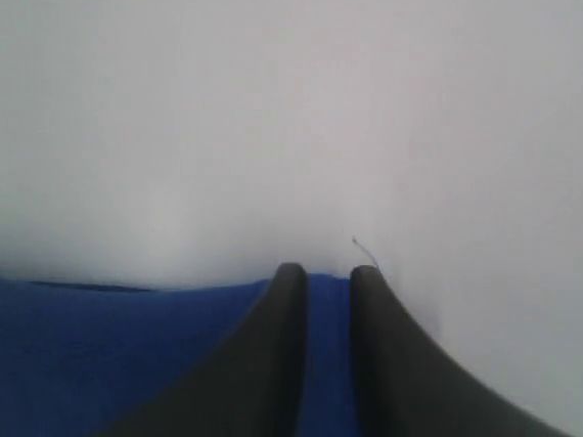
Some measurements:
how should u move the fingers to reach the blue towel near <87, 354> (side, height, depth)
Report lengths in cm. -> 7.5 to the left; 3.9 down; 3.0 forward
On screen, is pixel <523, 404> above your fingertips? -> no
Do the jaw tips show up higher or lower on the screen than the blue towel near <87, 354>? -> higher
